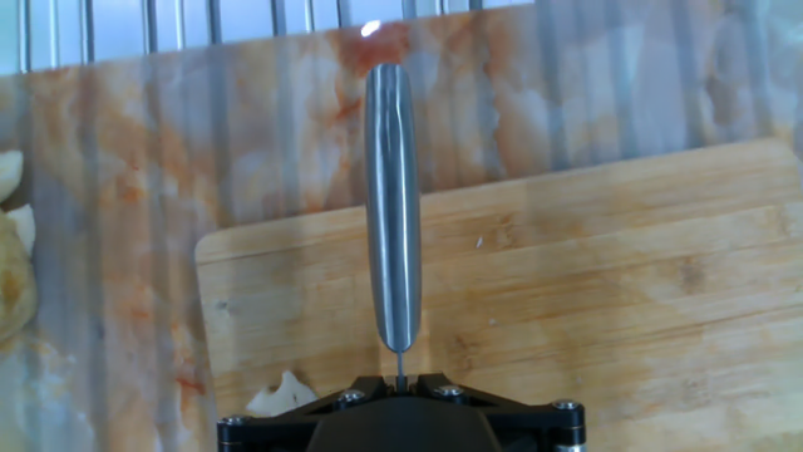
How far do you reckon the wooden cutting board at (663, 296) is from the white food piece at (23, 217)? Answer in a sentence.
The distance is about 361 millimetres.
